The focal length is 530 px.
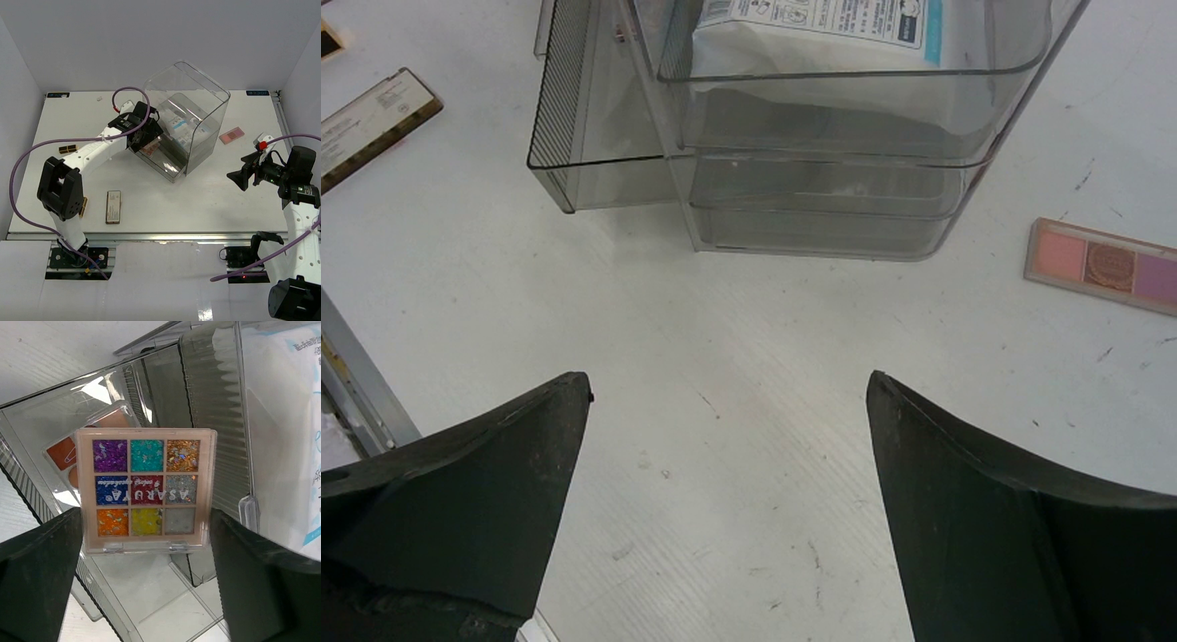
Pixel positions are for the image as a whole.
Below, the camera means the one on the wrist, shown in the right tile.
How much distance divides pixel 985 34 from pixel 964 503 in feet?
0.804

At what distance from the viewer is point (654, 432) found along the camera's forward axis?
34.1 centimetres

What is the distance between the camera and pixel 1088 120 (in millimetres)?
403

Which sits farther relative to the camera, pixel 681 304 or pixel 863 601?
pixel 681 304

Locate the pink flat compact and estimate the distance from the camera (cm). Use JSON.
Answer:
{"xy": [1103, 263], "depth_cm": 35.6}

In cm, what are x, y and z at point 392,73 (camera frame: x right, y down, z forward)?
(-31.7, -22.8, 46.0)

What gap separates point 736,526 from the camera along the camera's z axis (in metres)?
0.318

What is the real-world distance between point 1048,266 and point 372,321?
483 mm

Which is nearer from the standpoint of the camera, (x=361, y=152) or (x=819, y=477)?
(x=819, y=477)

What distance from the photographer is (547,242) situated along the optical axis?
0.392m

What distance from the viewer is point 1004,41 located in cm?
24.4

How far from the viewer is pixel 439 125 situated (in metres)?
0.437

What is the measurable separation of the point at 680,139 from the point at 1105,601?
0.263 meters

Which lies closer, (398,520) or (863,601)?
(398,520)

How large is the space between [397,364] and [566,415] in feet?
1.015

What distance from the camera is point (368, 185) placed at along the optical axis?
1.380 ft

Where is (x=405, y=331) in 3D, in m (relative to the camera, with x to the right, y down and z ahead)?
(-0.248, 0.001, 0.375)

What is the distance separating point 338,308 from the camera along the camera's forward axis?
384mm
